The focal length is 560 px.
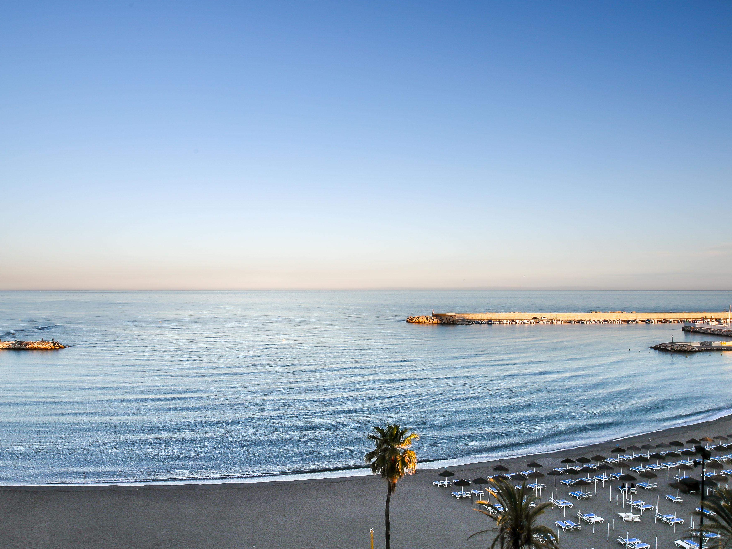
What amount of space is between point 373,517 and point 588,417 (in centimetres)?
3647

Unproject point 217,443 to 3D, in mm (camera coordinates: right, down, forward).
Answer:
(-13245, 15315, 49102)

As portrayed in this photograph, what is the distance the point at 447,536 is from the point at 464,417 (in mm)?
31309

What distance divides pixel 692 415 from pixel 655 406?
472 centimetres

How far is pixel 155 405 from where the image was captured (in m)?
64.5

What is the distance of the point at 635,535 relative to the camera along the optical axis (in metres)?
28.4

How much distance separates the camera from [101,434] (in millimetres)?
52000

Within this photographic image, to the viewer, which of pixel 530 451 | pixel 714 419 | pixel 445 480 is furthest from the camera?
pixel 714 419

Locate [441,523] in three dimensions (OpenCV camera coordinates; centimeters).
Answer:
(415, 1375, 2994)

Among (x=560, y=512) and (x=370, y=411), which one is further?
(x=370, y=411)

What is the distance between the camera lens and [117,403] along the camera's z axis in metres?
65.1

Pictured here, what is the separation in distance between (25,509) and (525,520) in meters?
29.6

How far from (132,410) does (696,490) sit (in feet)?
177

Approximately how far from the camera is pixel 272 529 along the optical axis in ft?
96.3

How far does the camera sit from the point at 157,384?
77301mm

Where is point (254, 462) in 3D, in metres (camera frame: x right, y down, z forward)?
(-8.98, 15.32, 44.32)

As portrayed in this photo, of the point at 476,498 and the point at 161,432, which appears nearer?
the point at 476,498

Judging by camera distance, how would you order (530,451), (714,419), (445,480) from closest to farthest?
(445,480) < (530,451) < (714,419)

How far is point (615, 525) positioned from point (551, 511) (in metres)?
3.55

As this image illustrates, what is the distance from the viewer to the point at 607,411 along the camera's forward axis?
6160 cm

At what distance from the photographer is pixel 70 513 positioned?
3143 cm

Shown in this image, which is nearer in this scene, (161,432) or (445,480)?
(445,480)

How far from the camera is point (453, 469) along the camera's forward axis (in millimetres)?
41083
